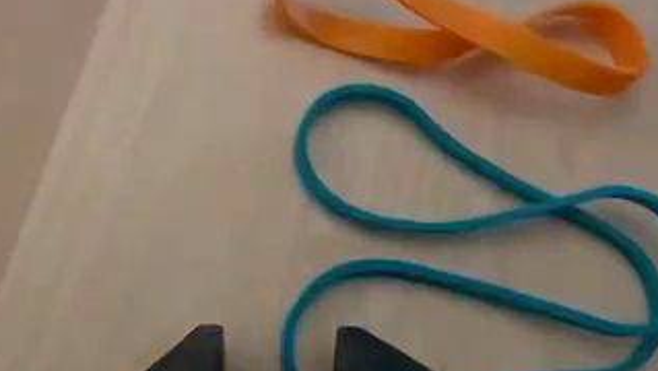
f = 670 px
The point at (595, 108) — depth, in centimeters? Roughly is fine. 14 cm
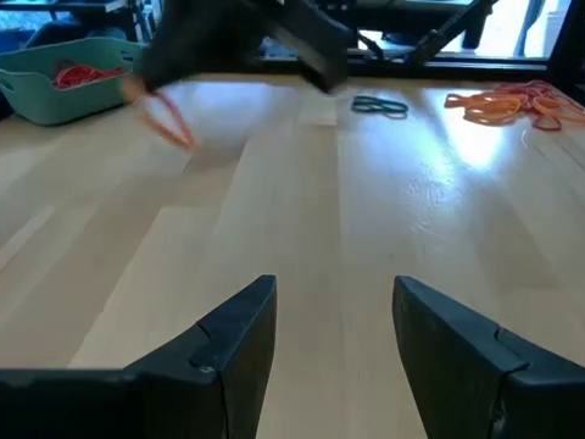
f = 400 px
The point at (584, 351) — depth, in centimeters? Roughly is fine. 20 cm
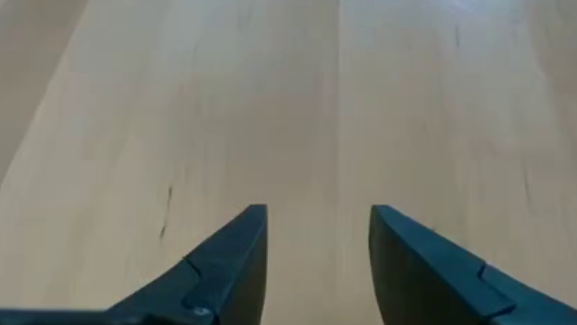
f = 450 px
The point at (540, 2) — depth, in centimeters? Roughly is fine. 24 cm
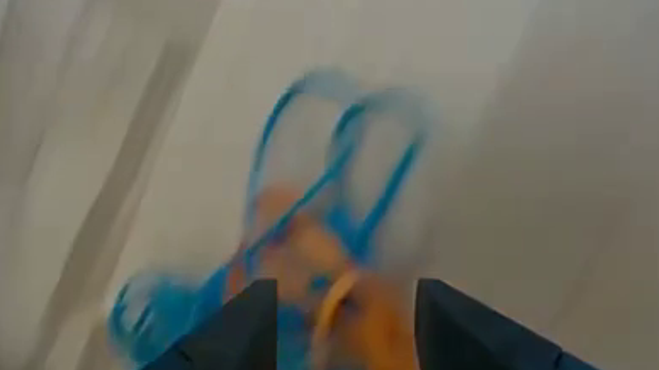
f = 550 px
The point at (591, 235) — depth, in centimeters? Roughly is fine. 17 cm
